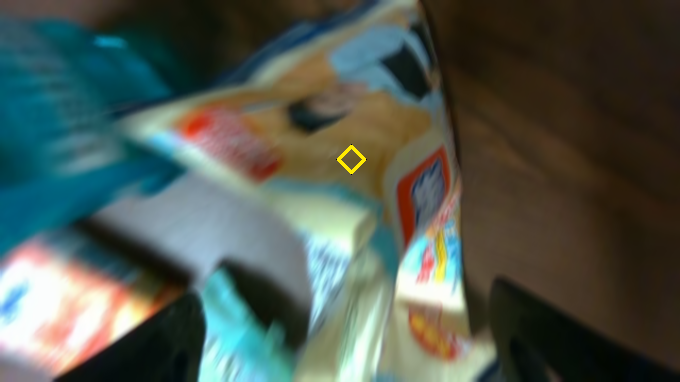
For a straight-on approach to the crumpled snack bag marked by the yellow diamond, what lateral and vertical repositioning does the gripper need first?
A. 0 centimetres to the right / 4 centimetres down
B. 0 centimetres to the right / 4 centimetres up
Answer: B.
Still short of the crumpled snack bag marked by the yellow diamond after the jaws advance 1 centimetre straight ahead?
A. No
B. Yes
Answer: B.
